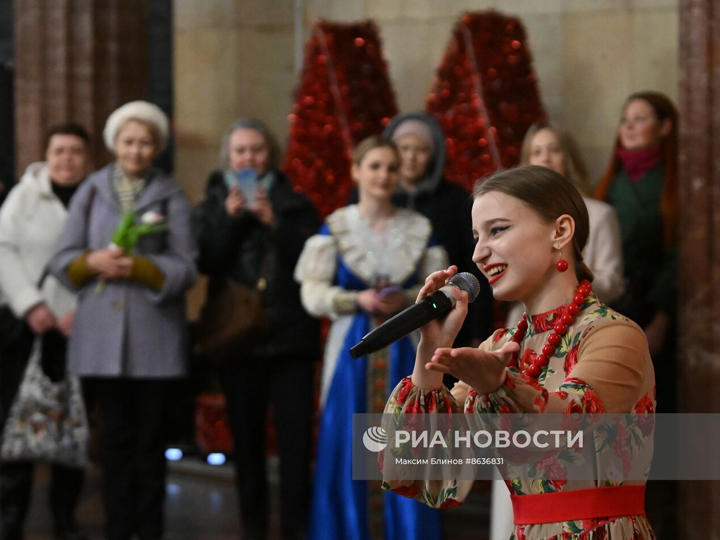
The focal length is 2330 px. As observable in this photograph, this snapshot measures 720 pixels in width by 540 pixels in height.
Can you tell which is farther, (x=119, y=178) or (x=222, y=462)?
(x=222, y=462)

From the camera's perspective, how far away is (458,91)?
1178 cm

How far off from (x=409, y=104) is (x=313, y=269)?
17.5 ft

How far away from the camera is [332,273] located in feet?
29.9

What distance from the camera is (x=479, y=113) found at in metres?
11.7

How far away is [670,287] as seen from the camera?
31.8 ft

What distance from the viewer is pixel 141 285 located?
9364 millimetres

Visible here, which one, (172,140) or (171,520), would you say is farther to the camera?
(172,140)

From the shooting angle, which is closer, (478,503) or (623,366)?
(623,366)

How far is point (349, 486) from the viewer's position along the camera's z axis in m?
8.89

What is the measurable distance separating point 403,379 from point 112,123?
18.6ft

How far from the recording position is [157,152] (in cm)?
981

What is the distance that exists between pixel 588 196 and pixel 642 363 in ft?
17.3

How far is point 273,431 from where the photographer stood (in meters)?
12.2

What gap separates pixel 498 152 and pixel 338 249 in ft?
9.10

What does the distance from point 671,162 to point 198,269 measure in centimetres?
208

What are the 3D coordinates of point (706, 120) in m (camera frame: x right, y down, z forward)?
(1.30, -0.56, 8.75)

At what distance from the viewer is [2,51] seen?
18.6 m

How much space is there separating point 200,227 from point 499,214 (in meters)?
5.82

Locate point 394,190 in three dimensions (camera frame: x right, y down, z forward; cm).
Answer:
(15, -33, 971)

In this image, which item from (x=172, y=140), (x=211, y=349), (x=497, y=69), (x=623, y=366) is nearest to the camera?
(x=623, y=366)

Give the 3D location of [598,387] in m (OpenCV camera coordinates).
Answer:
(0.39, 0.19, 3.83)

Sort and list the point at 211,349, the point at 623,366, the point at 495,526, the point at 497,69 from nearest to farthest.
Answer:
1. the point at 623,366
2. the point at 495,526
3. the point at 211,349
4. the point at 497,69
